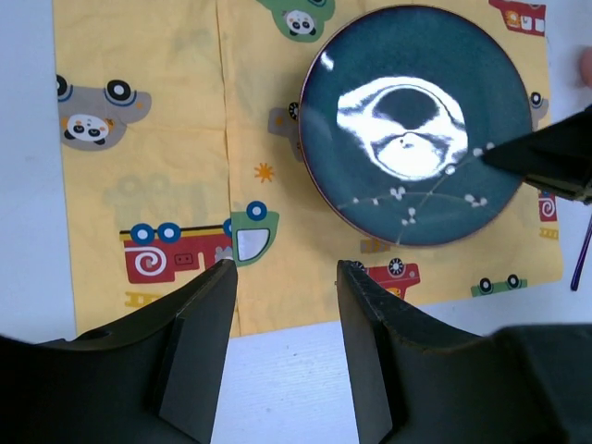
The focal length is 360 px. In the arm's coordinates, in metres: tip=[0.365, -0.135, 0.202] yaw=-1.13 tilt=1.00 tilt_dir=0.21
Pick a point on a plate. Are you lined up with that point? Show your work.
Plate: at (416, 125)
Going straight down, the gripper lands at: (221, 259)
Offset right in the image ~ 0.169 m
Offset up in the image ~ 0.123 m
Image right, in the arm's axes = (cos(yaw), sin(yaw)) = (cos(-1.13), sin(-1.13)) = (0.427, -0.904)
Image up, in the arm's axes = (-sin(yaw), cos(yaw)) = (0.904, 0.427)
Move = offset right * image right + offset up * image up = 0.169 * (0.427, -0.904) + 0.123 * (0.904, 0.427) = (0.183, -0.100) m
Target = tip + move = (0.365, -0.135) + (0.183, -0.100) = (0.548, -0.235) m
Length of the move = sqrt(0.183**2 + (-0.100)**2) = 0.209 m
Lined up (within 0.02 m)? 0.209 >= 0.02, so no
